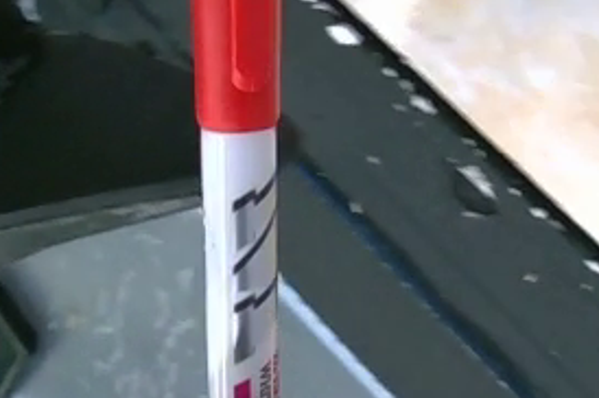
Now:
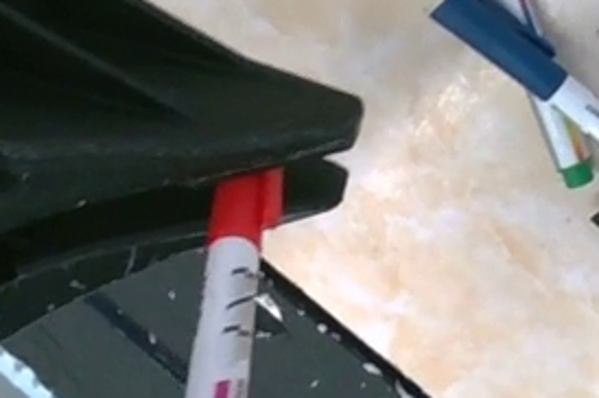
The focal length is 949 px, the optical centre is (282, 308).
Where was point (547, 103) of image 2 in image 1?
out of view
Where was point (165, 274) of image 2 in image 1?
[353, 127]
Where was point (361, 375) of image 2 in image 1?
[584, 274]
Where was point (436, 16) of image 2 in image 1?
out of view
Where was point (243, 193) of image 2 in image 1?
moved
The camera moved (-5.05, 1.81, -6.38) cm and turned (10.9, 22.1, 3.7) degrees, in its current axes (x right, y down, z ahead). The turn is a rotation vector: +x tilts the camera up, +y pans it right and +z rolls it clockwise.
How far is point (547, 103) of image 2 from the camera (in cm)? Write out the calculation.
In image 1: out of view, so can't triangulate
Depth ≈ 27.1 cm
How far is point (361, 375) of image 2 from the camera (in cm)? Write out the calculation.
In image 1: (584, 274)
Lens distortion: small
Corrected for the turn = (584, 274) rotated by (-10.9, -22.1, -3.7) degrees = (212, 448)
Disparity in x = 212 − 361 = -149 px
Pixels from centre = 212 − 282 = -70 px
Depth = (focal length × move right − pixels from centre × move ahead) / disparity = (949 × (-5.05) − (-70) × (-6.38)) / (-149) = (-4792.45 − 446.6) / (-149) = -5239.05 / (-149) = 35.2 cm
